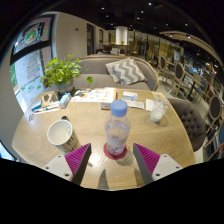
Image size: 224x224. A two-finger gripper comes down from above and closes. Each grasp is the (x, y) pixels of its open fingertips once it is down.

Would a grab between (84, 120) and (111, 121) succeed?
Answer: No

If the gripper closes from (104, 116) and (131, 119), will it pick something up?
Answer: Yes

